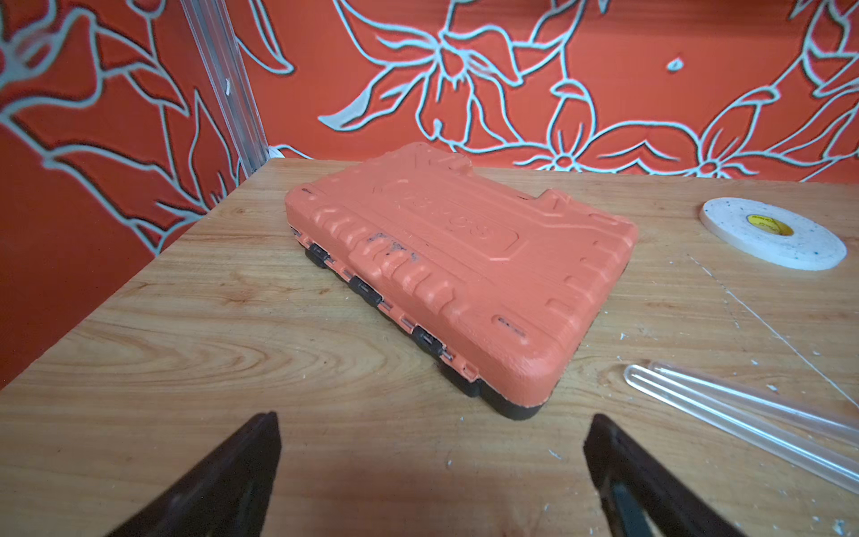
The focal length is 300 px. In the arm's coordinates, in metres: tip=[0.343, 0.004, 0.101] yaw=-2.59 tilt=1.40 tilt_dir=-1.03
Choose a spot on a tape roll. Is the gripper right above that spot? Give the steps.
Tape roll: at (759, 228)
Where the gripper would land: (432, 523)
Gap right in the image ≈ 0.366 m
Gap up in the image ≈ 0.242 m
Image right, in the arm's axes = (cos(yaw), sin(yaw)) = (cos(-2.59), sin(-2.59)) = (-0.852, -0.524)
Image up, in the arm's axes = (-sin(yaw), cos(yaw)) = (0.524, -0.852)
Move = gap right · image right + gap up · image up = 0.366 · (-0.852, -0.524) + 0.242 · (0.524, -0.852) = (-0.185, -0.398) m
Goal = tip + move = (0.343, 0.004) + (-0.185, -0.398) = (0.158, -0.394) m
Length of the move = √((-0.185)² + (-0.398)²) = 0.439 m
Lined up (within 0.02 m)? 0.439 ≥ 0.02, so no
